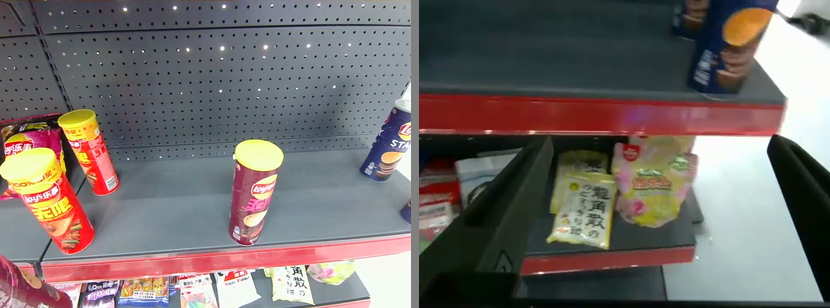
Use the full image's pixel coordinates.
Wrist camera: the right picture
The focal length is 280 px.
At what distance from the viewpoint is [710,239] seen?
1.168 meters

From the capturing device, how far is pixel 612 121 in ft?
1.001

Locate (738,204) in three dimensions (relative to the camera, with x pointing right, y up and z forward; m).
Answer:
(0.538, -0.241, 1.306)

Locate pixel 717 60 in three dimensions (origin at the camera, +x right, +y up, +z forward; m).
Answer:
(0.095, 0.095, 0.281)

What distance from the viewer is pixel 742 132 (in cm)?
33.7

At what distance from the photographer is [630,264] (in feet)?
2.154

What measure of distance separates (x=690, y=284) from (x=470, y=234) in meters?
1.099

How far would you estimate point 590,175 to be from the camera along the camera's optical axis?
0.721 metres

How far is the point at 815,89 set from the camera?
202.3 centimetres

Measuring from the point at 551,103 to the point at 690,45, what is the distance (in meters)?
0.230

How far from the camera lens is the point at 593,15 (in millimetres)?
452

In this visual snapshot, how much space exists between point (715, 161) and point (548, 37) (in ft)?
4.131

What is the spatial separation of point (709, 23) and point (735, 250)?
109.0 cm

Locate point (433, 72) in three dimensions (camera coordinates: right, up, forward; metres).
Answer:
(-0.197, 0.085, 0.302)

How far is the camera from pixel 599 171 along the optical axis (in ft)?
2.412

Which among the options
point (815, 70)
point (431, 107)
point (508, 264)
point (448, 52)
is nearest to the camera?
point (508, 264)

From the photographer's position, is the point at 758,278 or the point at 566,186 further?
the point at 758,278

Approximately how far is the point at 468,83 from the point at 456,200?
445mm

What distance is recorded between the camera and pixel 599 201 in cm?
68.4

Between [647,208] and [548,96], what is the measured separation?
41.0 cm

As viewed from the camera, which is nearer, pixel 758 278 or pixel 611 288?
pixel 611 288

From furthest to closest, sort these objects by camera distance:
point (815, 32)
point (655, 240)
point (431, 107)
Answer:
point (815, 32)
point (655, 240)
point (431, 107)

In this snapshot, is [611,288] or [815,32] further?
[815,32]
